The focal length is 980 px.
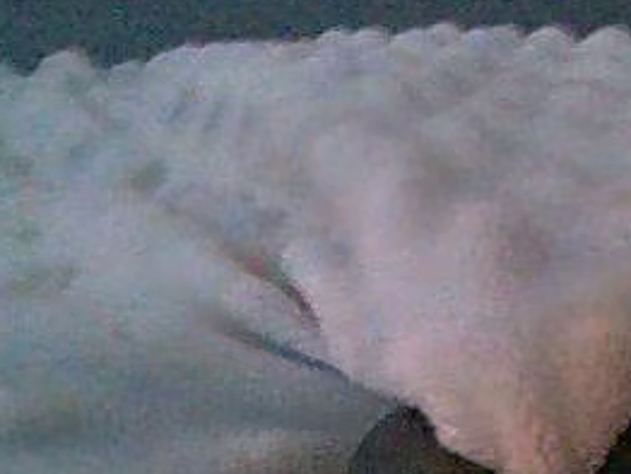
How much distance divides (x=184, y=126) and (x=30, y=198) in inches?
1.02

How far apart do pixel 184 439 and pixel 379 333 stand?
0.092ft

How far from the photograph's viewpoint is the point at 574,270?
8.9 centimetres

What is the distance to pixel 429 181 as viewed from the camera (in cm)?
11.4

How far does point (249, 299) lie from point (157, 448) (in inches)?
0.79

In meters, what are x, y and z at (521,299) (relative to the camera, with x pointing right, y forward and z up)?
(0.018, 0.083, -0.005)

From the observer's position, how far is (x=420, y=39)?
0.557 ft

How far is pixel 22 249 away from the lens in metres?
0.135

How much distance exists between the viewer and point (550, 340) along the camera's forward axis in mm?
77

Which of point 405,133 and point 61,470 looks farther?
point 405,133

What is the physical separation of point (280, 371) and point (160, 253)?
0.093ft

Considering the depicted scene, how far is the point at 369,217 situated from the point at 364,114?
0.034 metres

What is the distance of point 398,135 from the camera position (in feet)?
0.430

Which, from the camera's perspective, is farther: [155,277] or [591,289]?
[155,277]

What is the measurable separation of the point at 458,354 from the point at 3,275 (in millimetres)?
70

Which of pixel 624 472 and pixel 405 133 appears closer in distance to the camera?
pixel 624 472

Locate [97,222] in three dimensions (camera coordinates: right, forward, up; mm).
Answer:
(-29, 139, 2)

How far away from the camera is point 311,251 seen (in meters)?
0.110

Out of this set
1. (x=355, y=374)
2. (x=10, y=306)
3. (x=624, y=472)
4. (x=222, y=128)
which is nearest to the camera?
(x=624, y=472)

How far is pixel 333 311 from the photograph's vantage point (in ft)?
0.324

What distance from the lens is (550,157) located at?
12.5 centimetres

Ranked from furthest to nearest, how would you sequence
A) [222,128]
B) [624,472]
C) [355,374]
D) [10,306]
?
[222,128]
[10,306]
[355,374]
[624,472]

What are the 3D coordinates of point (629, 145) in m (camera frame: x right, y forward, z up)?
(0.042, 0.129, 0.013)
